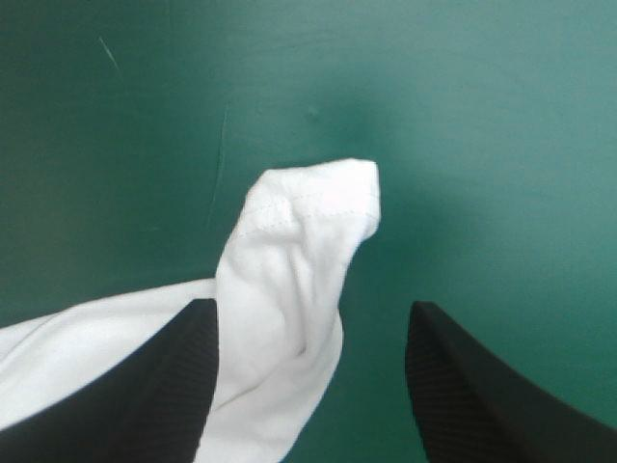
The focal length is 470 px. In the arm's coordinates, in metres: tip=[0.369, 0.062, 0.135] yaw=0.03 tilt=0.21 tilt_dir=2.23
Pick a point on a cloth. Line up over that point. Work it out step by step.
Cloth: pixel (305, 219)
Going straight down, the gripper lands at: (324, 285)
Offset right in the image ≈ -0.007 m
Offset up in the image ≈ 0.021 m
Image right, in the arm's axes = (cos(yaw), sin(yaw)) = (cos(0.03), sin(0.03)) = (1.000, 0.030)
Image up, in the arm's axes = (-sin(yaw), cos(yaw)) = (-0.030, 1.000)
Move = offset right × image right + offset up × image up = -0.007 × (1.000, 0.030) + 0.021 × (-0.030, 1.000) = (-0.008, 0.021) m
Goal = tip + move = (0.369, 0.062) + (-0.008, 0.021) = (0.361, 0.083) m
Distance to move = √((-0.008)² + 0.021²) = 0.022 m
Lined up before the move (within 0.02 m)? 0.022 ≥ 0.02, so no
